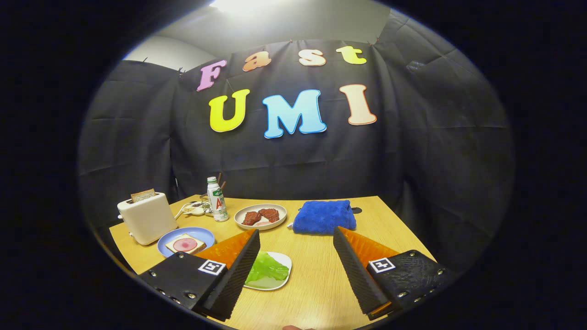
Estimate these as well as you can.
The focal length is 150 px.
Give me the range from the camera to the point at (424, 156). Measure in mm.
466 mm
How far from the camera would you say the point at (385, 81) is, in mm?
469 mm
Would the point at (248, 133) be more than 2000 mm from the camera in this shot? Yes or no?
no
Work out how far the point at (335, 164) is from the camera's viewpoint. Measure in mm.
632 mm
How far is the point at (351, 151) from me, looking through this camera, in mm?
608 mm
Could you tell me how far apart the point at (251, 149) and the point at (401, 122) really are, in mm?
722 mm
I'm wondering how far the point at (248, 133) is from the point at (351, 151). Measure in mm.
484 mm
